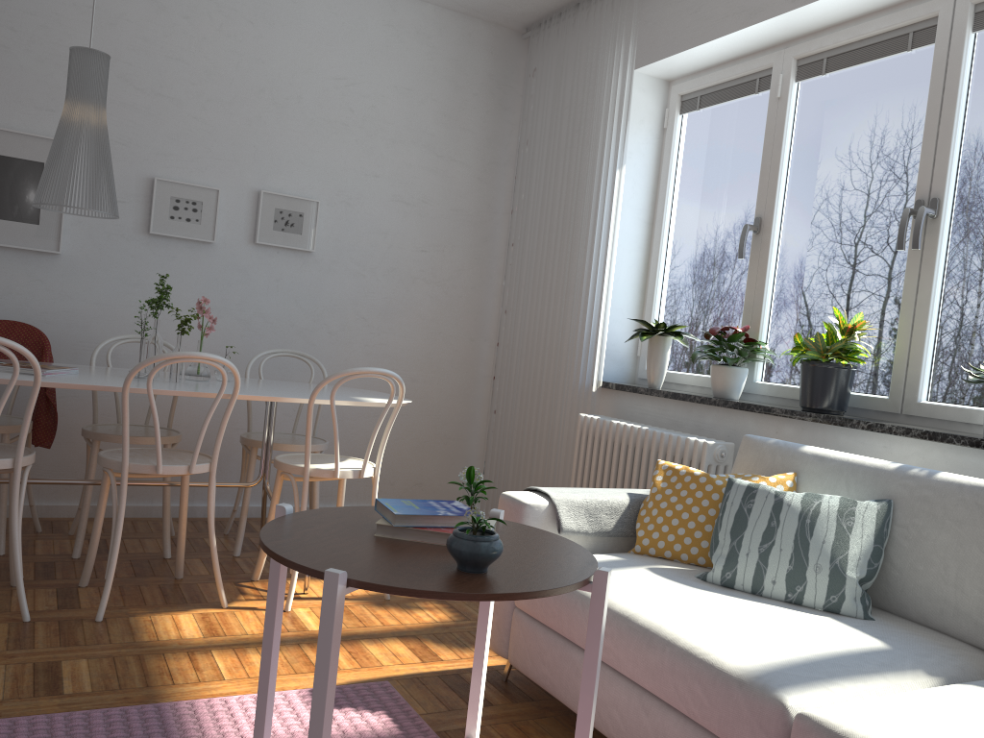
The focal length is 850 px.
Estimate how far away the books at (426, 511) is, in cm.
165.2
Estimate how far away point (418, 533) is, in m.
1.632
